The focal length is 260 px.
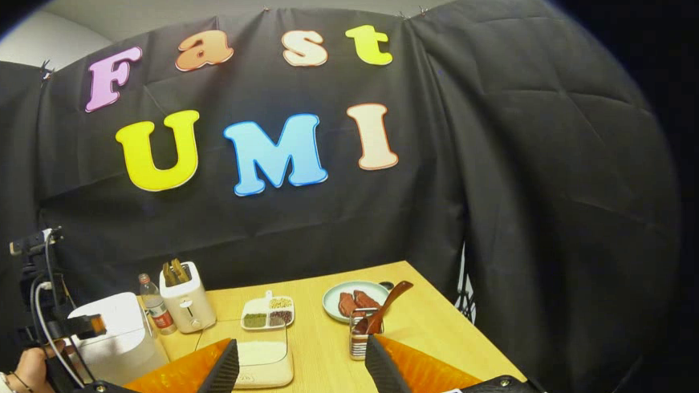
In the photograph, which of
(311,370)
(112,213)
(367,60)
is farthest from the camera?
(367,60)

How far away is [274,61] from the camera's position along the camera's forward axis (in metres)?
0.847

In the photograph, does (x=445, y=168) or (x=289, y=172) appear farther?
(x=445, y=168)

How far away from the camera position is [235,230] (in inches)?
34.04

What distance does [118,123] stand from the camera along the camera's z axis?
2.033ft

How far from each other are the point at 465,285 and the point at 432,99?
94.9 centimetres

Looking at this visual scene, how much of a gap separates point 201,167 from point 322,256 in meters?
0.601

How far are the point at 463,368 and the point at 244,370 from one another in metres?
0.472

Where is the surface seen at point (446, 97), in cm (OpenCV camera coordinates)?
(43.7, -49.4, 98.9)

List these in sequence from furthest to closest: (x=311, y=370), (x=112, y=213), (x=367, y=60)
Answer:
1. (x=367, y=60)
2. (x=112, y=213)
3. (x=311, y=370)

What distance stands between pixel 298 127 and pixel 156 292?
0.779 m

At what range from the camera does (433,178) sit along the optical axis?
106.6 cm

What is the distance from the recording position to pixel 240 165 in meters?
0.850

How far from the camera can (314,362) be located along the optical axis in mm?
458

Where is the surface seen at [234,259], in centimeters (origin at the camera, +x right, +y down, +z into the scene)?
(-42.8, 26.4, 87.1)

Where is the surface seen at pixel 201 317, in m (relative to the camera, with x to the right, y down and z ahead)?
(-0.400, 0.372, 0.547)

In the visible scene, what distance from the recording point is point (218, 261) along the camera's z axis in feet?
2.781

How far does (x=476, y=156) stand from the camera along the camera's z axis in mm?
912

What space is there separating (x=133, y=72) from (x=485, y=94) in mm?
1323

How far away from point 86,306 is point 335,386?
697mm

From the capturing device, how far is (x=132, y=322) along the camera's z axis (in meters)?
0.321

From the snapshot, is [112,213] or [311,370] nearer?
[311,370]

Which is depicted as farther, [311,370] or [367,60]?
[367,60]
